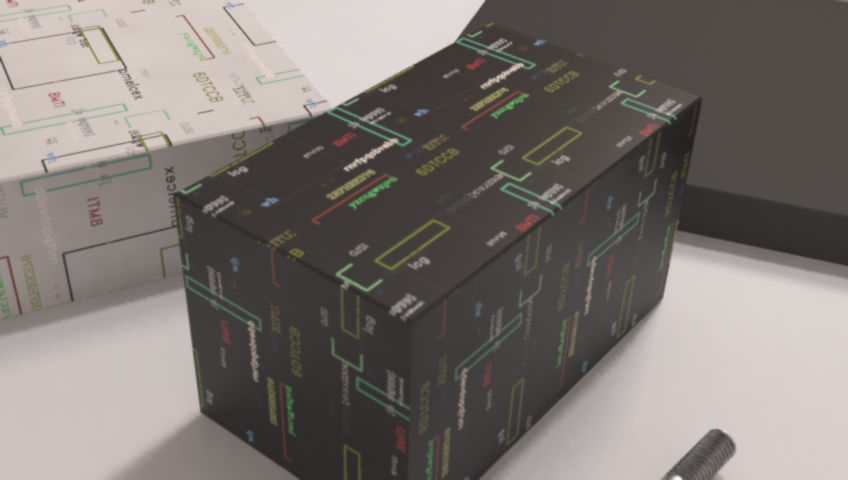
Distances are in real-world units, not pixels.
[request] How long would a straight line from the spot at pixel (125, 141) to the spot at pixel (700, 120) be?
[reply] The distance is about 22.8cm.
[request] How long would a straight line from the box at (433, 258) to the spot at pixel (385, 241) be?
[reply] The distance is about 1.4cm.
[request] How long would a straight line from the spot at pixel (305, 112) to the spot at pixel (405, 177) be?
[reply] The distance is about 9.4cm.
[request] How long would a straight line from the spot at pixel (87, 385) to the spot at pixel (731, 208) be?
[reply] The distance is about 23.5cm.
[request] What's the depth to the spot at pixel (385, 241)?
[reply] 27.7cm.
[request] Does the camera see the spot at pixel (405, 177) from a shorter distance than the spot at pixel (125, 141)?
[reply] yes
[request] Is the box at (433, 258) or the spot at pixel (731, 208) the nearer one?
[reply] I'd say the box at (433, 258).
